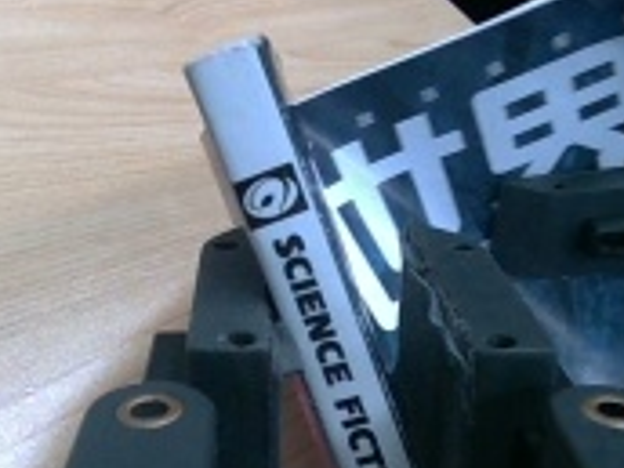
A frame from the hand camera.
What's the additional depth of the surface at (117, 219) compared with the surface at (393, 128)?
7.6 centimetres.
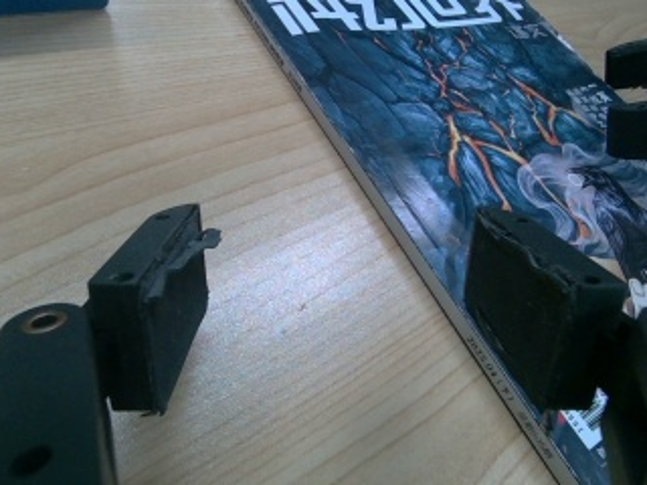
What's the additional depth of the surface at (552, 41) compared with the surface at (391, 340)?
12.3 centimetres.
